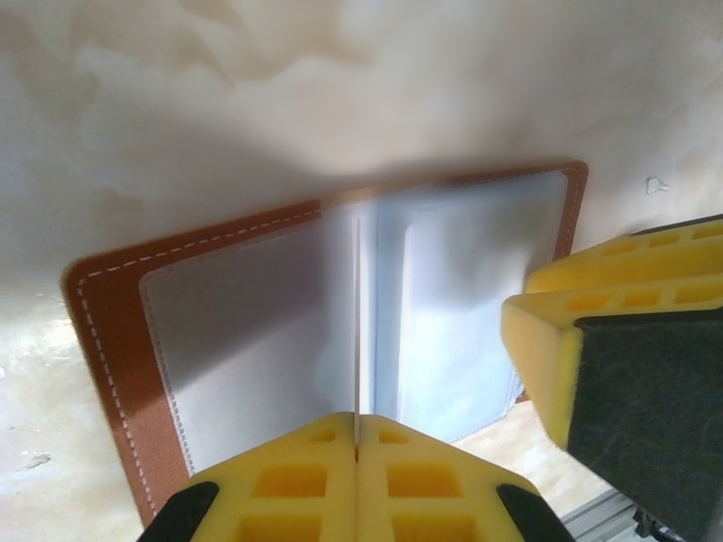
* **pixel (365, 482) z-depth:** 2.5 inches
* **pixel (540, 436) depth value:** 8.8 inches
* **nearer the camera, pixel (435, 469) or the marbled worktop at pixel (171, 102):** pixel (435, 469)
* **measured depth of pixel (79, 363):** 4.3 inches
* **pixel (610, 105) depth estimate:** 5.9 inches
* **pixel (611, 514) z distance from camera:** 12.2 inches
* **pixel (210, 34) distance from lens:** 3.7 inches
